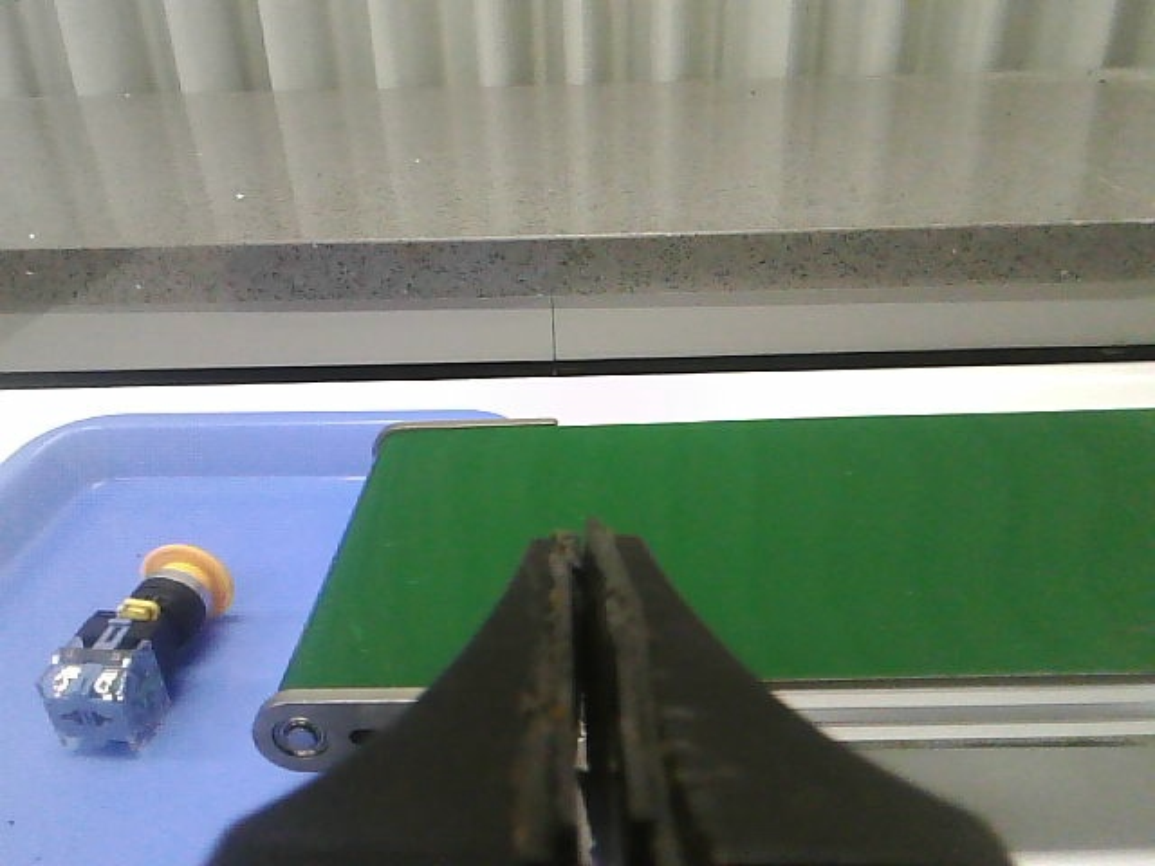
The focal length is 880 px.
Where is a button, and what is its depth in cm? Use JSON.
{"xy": [136, 632], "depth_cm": 32.5}
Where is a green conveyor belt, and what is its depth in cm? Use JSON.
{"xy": [758, 542], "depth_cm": 30.6}
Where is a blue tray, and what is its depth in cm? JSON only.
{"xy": [215, 506], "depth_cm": 45.5}
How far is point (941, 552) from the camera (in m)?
0.297
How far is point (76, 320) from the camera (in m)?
0.571
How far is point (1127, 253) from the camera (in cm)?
53.7
